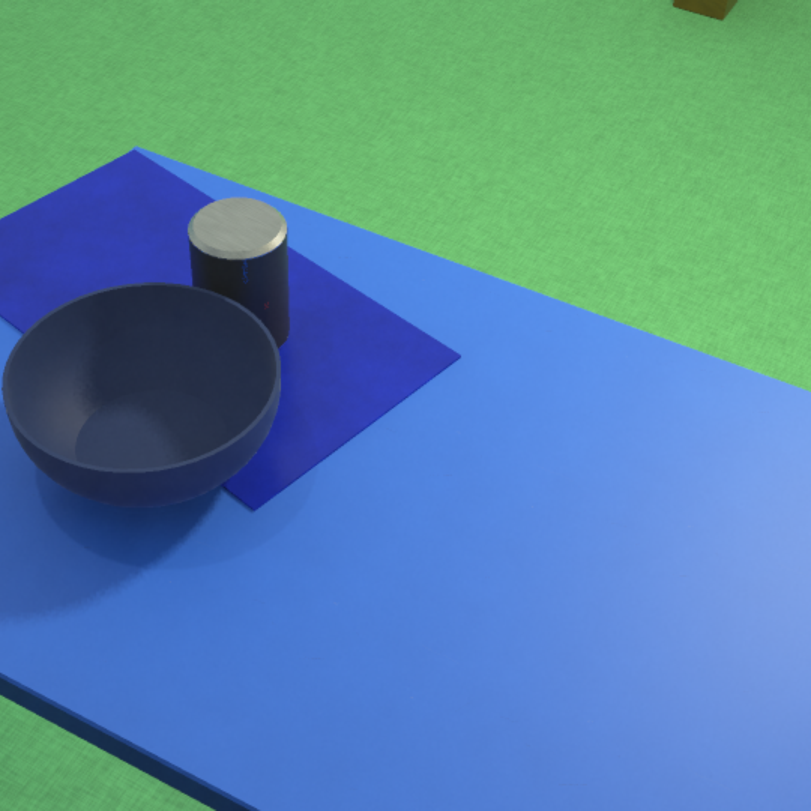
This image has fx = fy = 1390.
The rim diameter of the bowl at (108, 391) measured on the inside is 7.3 inches.
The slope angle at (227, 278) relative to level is 90°.
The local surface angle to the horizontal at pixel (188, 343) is 58°.
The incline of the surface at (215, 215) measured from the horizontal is 0°.
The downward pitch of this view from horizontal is 45°.
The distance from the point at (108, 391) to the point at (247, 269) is 5.6 inches.
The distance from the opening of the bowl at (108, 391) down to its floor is 2.9 inches.
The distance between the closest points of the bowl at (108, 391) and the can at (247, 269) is 0.2 inches.
